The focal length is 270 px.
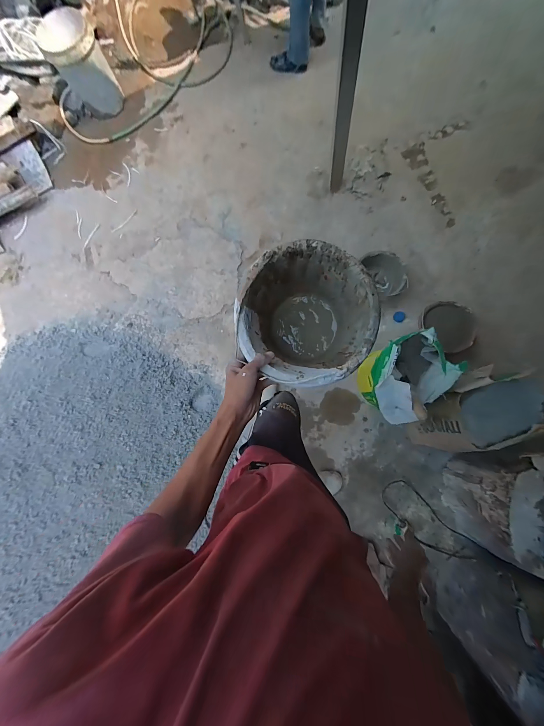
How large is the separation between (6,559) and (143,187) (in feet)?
6.198

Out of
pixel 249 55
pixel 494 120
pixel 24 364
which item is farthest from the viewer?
pixel 249 55

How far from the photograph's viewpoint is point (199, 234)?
1612mm

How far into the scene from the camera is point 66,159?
5.774 ft

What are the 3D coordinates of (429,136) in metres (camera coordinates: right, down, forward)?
(0.903, -1.287, 1.588)

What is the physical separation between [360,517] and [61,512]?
123.9 cm

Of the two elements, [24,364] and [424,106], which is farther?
[424,106]

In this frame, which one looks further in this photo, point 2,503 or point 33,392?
point 33,392

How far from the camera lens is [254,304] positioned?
0.529 m

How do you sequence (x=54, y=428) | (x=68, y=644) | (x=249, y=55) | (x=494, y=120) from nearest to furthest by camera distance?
1. (x=68, y=644)
2. (x=54, y=428)
3. (x=494, y=120)
4. (x=249, y=55)

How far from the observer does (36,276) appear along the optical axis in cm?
168.6

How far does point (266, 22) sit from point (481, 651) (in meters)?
3.303

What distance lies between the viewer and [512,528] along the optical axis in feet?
2.880

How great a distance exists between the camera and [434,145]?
160.0cm

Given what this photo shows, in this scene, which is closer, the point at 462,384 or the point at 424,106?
the point at 462,384

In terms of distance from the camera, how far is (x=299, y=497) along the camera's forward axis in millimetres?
360

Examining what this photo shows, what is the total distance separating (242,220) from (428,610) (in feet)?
6.843

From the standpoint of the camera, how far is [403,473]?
50.31 inches

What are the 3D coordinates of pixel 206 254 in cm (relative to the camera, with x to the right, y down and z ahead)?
(-36.9, -60.9, 158.7)

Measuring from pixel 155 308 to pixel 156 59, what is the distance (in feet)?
5.470

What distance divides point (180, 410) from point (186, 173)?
1.396 metres

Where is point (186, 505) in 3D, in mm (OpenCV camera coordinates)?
(-123, 208, 392)

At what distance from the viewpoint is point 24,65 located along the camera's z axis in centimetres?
177.9
